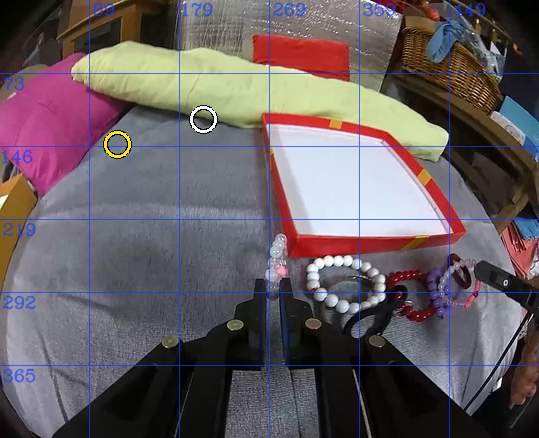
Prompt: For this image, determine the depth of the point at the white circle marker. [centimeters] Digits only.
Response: 32.4

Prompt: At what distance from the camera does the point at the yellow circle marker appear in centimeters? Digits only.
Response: 25.6

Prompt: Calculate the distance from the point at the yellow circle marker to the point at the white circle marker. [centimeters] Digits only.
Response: 16.3

